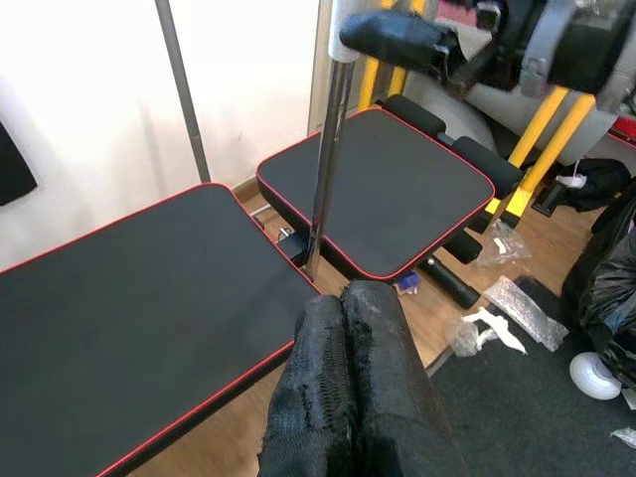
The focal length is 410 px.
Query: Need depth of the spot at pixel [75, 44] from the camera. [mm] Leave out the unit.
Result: 636
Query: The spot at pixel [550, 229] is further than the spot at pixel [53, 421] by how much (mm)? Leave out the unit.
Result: 823
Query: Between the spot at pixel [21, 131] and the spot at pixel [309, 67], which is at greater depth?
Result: spot at pixel [309, 67]
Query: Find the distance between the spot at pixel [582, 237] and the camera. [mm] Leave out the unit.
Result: 1212
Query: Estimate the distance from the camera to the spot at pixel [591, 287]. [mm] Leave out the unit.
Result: 896
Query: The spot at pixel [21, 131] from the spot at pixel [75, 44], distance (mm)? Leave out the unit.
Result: 167
